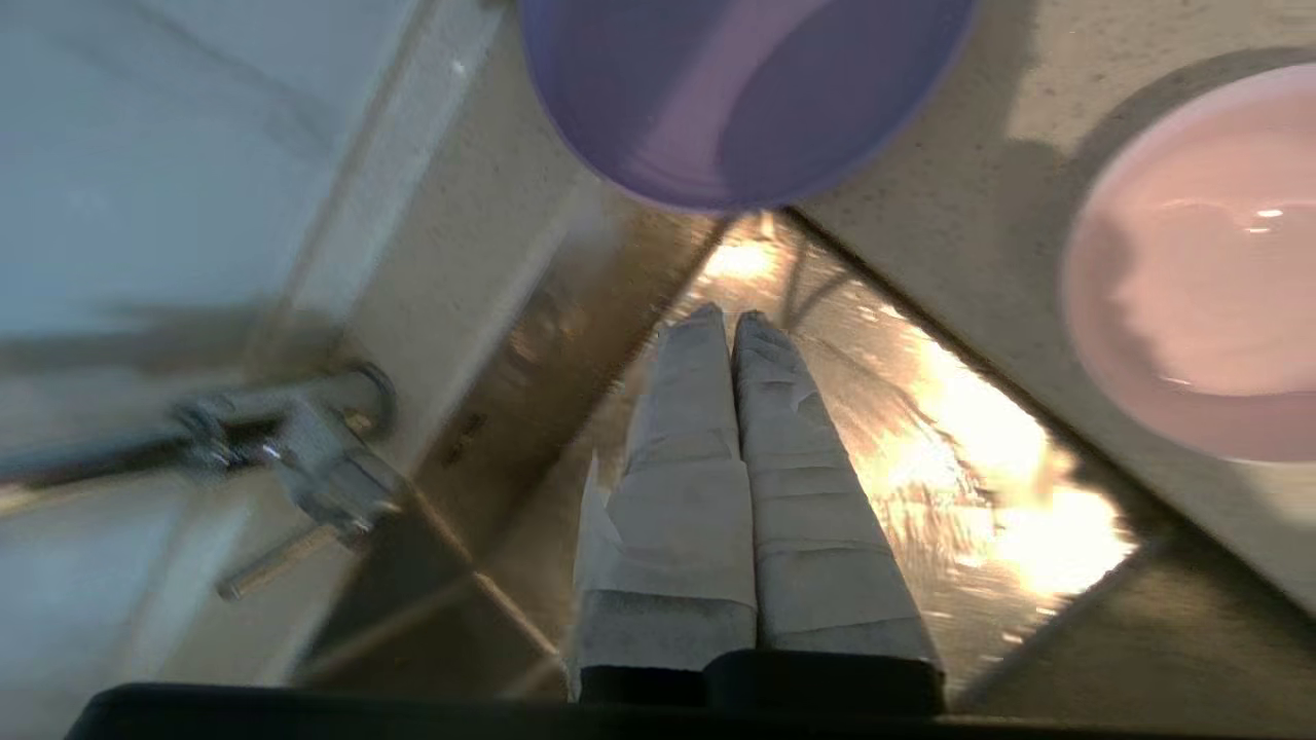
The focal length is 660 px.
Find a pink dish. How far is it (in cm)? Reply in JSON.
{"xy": [1202, 268], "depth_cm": 25.0}
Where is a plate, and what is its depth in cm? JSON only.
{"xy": [741, 93], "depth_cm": 30.2}
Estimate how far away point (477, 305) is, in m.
0.385
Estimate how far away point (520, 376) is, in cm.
41.0
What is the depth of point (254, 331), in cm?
37.8
